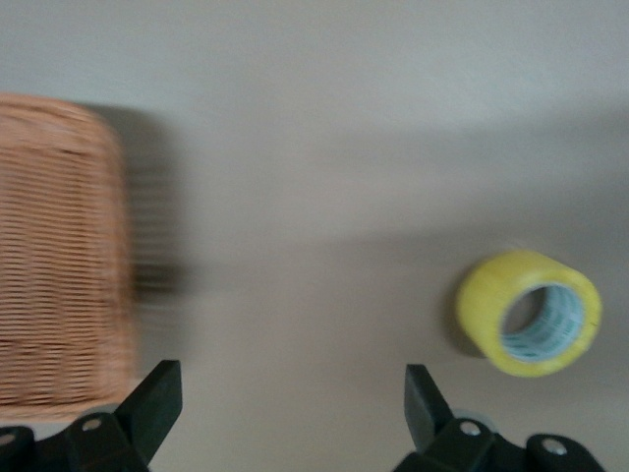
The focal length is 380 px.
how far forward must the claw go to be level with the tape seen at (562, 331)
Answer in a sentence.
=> Ignoring sideways offset, the tape seen at (562, 331) is ahead of the fingertips along the tool axis by 7.2 in.
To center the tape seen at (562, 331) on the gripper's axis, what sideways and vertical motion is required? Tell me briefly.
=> Go 9.3 in to the right and 1.5 in down.
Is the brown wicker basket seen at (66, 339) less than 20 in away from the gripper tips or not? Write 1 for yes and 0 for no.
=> 1
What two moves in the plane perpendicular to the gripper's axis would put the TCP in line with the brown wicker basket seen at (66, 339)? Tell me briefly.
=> It's 8.5 in to the left and 1.7 in down.
